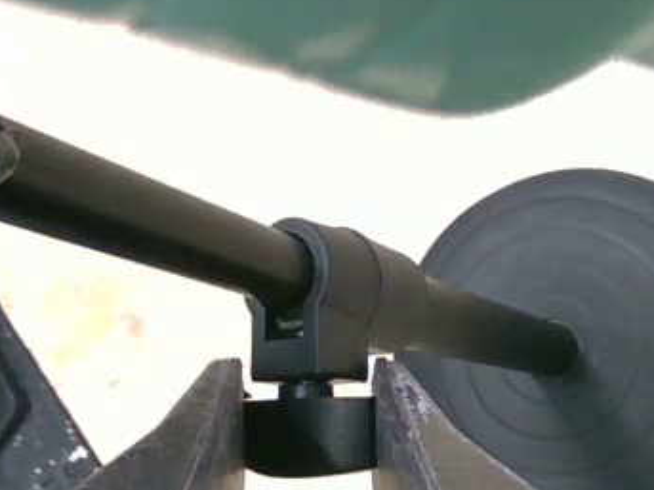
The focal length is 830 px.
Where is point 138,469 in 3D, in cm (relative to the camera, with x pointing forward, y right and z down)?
(9.3, -2.1, 2.5)

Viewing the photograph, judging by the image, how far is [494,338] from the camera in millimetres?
195

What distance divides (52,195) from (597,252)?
0.623 ft

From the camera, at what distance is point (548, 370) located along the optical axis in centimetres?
23.7

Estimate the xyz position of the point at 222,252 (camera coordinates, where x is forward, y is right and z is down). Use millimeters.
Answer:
(122, -15, 1)

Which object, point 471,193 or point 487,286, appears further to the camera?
point 471,193

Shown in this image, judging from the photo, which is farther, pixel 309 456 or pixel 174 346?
pixel 174 346

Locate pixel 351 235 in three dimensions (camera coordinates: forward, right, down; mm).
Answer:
(144, 4, -2)

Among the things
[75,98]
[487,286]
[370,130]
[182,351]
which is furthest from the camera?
[75,98]

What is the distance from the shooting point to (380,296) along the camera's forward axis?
0.146m

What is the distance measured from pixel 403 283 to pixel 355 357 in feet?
0.064

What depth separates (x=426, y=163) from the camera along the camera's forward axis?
30.1 centimetres

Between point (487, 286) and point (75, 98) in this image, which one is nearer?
point (487, 286)

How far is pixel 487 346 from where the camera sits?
0.192 metres

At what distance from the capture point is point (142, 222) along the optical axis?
11.0 cm

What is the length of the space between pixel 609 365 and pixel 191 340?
0.174 m

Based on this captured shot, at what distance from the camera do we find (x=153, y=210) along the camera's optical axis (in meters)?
0.111

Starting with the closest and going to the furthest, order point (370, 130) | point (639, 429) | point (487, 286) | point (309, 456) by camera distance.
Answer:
point (309, 456)
point (639, 429)
point (487, 286)
point (370, 130)

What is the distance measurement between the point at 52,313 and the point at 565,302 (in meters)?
0.251

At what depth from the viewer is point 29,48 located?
44.9 centimetres

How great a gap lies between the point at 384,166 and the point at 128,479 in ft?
0.761

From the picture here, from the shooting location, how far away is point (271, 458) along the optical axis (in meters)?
0.134

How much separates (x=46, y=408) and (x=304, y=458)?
11.01 inches
